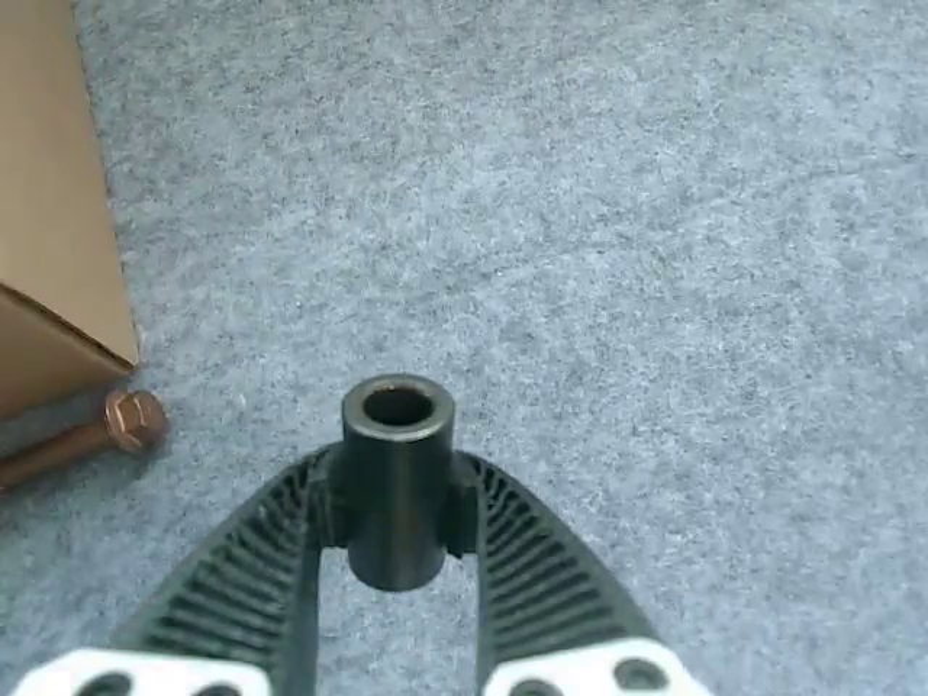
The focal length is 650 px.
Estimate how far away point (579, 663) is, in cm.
7.6
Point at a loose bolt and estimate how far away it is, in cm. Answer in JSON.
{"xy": [128, 421], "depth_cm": 18.9}
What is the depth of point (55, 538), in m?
0.192
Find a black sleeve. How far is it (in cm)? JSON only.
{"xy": [395, 495], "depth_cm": 10.9}
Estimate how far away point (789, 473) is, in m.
0.179
